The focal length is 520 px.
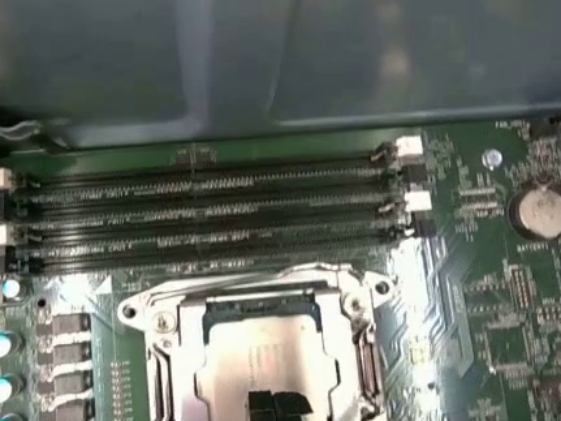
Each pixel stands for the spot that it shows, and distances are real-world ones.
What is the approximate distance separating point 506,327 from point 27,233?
18.1 cm

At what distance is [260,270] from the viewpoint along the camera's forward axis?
19.3 cm

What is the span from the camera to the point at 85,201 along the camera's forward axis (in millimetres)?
188

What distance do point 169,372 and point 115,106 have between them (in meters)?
0.094

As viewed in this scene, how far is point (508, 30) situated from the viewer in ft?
0.486

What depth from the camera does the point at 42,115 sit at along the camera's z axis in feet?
0.565

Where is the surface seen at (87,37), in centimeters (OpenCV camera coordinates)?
(-5.0, -4.5, 12.9)

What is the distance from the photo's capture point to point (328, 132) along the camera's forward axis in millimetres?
206

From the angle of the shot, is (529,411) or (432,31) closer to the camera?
(432,31)

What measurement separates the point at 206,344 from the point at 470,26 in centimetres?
12.9

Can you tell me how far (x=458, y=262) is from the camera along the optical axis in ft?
0.674

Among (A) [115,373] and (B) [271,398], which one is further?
(A) [115,373]

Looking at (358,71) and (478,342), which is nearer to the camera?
(358,71)

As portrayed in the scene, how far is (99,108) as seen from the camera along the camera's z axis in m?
0.173

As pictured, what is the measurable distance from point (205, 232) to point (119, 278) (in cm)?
3.6

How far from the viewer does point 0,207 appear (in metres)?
0.169

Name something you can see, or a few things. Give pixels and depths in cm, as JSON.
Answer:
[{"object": "green motherboard", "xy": [474, 286], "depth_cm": 20.4}, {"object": "cpu cover", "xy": [171, 379], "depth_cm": 17.8}]

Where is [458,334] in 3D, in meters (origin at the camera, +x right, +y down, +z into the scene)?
(0.067, 0.047, 0.200)
